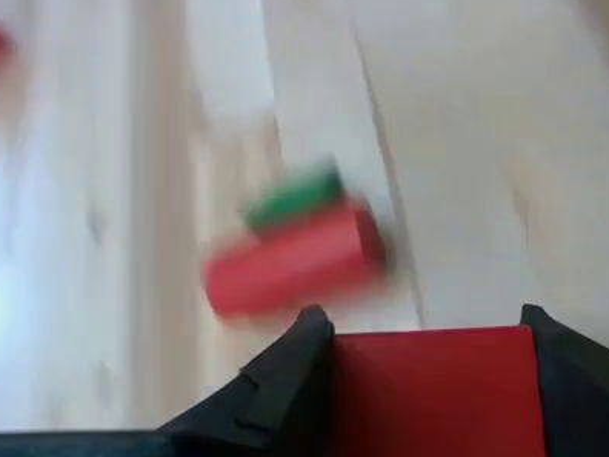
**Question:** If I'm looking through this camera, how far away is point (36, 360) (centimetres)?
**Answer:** about 24.1 cm

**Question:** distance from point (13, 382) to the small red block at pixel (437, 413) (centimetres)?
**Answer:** about 22.7 cm

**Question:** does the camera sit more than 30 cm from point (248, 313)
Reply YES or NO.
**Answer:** NO

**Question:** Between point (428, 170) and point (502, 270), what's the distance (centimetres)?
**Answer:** about 5.0 cm

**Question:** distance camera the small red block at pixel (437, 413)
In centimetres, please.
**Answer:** about 7.8 cm

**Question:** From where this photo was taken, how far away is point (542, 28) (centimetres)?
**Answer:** about 19.1 cm

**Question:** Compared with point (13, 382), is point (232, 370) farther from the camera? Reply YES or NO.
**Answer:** NO

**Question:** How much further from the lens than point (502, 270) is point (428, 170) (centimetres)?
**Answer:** about 2.6 cm

